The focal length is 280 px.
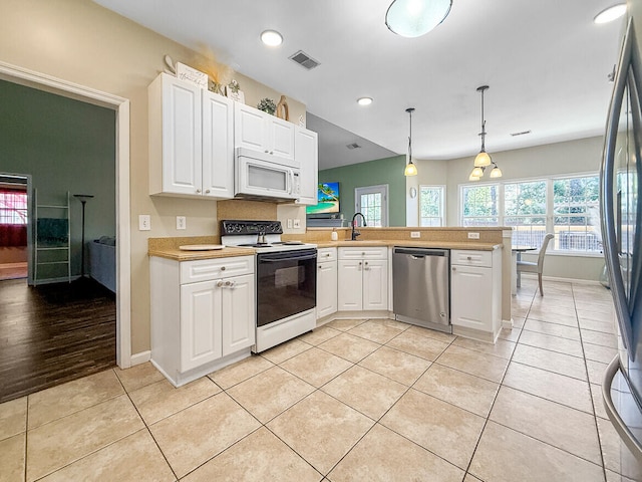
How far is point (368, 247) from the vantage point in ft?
10.2

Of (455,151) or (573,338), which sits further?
(455,151)

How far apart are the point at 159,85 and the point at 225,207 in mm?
1079

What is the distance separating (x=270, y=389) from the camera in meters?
1.85

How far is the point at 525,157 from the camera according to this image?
5.75 m

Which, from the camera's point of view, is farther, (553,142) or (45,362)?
(553,142)

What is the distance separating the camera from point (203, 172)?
2.27 metres

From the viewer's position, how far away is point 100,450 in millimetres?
1337

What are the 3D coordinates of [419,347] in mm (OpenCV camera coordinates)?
(881, 953, 2465)

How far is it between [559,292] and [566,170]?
8.22 feet

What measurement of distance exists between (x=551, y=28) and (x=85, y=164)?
750 cm

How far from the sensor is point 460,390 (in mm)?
1828

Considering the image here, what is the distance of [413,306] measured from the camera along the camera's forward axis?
2.96 meters

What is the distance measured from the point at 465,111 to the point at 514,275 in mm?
2572

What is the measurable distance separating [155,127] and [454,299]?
302cm

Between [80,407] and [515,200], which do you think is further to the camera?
[515,200]

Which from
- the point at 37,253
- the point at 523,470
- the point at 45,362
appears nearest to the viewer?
the point at 523,470

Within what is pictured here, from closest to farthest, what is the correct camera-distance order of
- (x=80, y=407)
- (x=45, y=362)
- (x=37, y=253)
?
(x=80, y=407), (x=45, y=362), (x=37, y=253)

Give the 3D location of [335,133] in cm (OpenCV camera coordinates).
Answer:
(25, -188, 483)

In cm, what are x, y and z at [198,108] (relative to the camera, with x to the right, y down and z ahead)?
(-99, -106, 222)

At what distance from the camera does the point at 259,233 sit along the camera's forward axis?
9.39 feet

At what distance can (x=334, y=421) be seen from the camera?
155 cm

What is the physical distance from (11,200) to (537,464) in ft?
37.2
